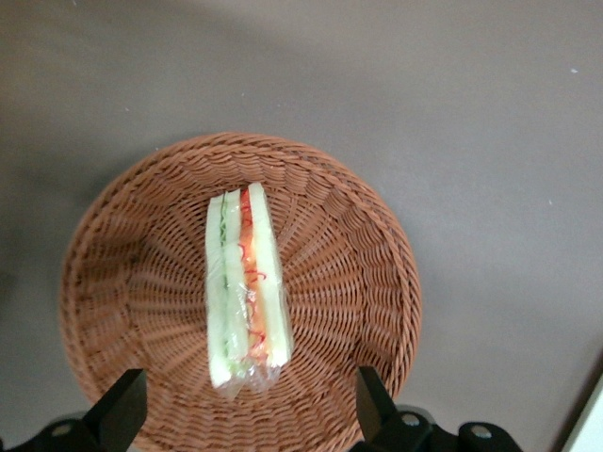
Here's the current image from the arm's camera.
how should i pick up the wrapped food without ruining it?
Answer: grip it gently around the middle so the soft bread doesn't get squashed.
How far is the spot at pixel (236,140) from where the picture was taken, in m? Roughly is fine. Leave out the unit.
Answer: 0.27
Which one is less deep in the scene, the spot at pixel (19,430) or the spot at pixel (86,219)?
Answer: spot at pixel (86,219)
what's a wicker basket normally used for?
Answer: it's normally used for holding or serving things like bread, fruit or snacks.
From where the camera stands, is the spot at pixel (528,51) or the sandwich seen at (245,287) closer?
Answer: sandwich seen at (245,287)
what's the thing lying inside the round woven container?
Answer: a wrapped sandwich
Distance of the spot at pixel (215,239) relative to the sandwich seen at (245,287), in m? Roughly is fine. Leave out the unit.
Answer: 0.05
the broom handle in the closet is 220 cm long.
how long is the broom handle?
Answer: the broom handle is 220 cm long.
